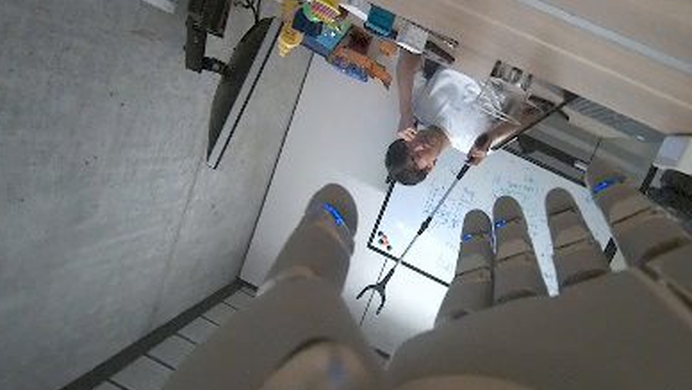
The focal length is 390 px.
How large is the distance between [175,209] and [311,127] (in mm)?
901

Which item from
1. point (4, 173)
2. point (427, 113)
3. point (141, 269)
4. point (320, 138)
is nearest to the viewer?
point (4, 173)

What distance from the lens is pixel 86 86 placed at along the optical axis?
1285mm

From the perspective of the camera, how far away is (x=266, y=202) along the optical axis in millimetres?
2627

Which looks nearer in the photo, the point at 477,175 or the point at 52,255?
the point at 52,255

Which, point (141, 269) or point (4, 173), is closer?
point (4, 173)

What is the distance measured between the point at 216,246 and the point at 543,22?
2203 mm

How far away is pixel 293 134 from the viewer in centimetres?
251.3

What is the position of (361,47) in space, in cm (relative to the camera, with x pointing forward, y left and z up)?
(209.9, -9.5, 71.6)

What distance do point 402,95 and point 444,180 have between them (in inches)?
24.49

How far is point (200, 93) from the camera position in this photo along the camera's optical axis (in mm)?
1731

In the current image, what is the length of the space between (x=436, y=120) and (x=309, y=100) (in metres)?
1.007

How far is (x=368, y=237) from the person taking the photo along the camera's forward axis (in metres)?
2.366

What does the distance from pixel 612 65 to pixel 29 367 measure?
1.862m

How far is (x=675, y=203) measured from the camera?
1.577ft

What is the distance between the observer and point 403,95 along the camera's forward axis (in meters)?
1.617

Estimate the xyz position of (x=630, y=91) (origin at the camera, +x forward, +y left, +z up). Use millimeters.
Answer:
(428, -342, 115)

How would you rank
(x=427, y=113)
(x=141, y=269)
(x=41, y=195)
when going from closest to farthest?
(x=41, y=195), (x=427, y=113), (x=141, y=269)

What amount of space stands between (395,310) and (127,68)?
1.810 meters

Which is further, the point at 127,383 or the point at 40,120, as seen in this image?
the point at 127,383

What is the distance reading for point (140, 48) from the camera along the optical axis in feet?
4.578

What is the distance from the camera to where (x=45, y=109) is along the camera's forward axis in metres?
1.211

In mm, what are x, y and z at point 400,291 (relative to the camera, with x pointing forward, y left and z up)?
(2447, -355, -555)
